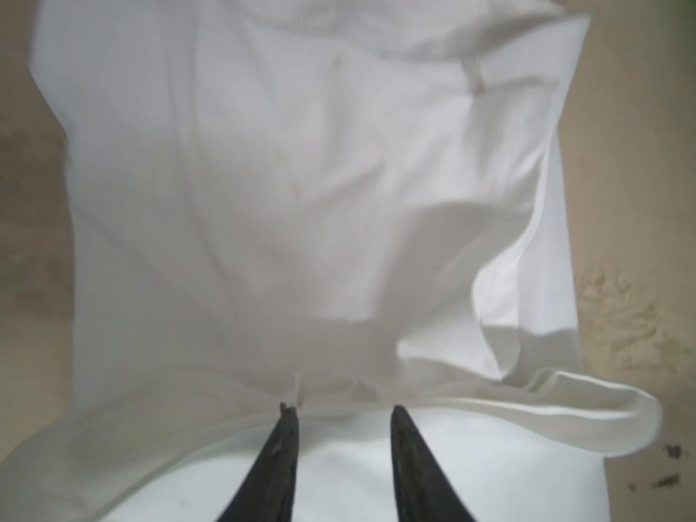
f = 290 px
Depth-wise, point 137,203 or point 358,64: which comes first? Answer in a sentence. Point 137,203 is nearer.
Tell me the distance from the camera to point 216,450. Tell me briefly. Depth: 13.6 cm.
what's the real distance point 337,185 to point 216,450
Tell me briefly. Looks like 13.5 cm.
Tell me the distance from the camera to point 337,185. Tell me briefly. Roughly 16.2 cm from the viewpoint.
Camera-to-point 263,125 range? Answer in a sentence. Its depth is about 15.9 cm.
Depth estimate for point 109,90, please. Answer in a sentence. Point 109,90 sits about 14.7 cm away.
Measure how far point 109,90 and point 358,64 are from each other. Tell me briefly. 13.3 cm or so.
